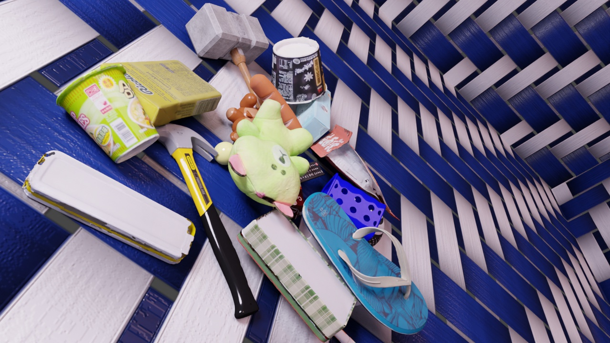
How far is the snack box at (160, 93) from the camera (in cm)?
72.2
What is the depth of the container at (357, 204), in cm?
83.1
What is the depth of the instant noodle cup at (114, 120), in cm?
59.7
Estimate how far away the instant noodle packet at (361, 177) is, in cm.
96.9
